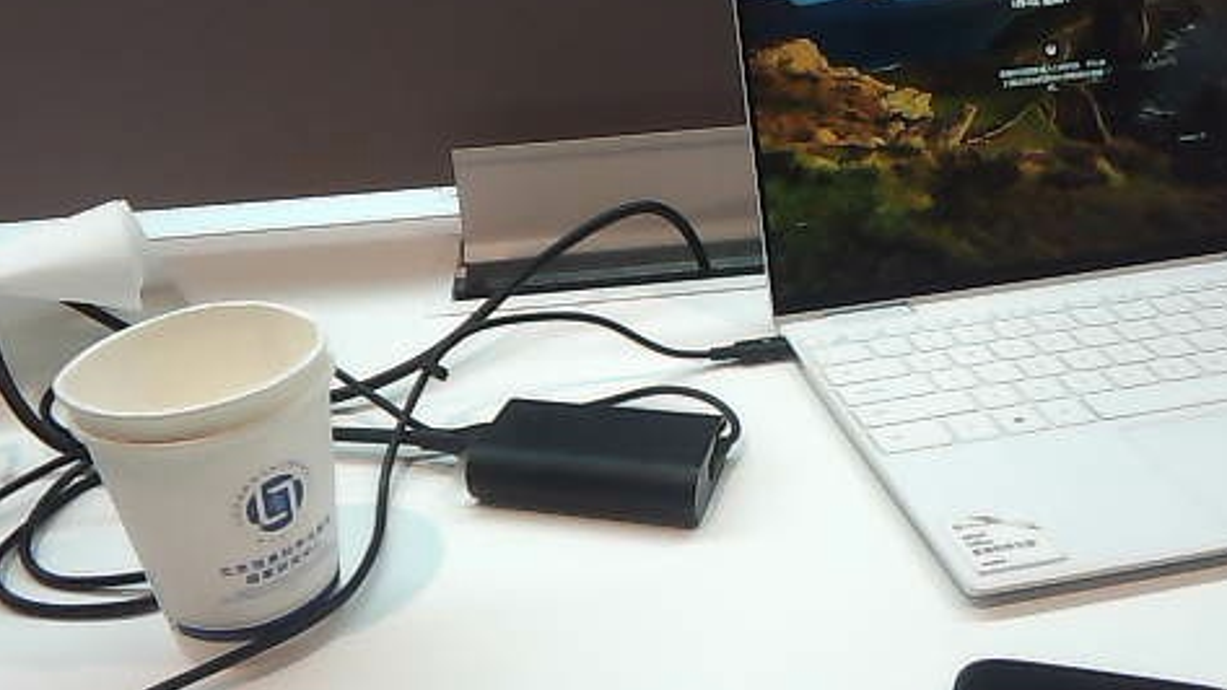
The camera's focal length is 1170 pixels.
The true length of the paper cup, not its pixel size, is 0.101m.
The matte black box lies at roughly 0.425m from the camera.
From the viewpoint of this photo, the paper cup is 0.331m away.
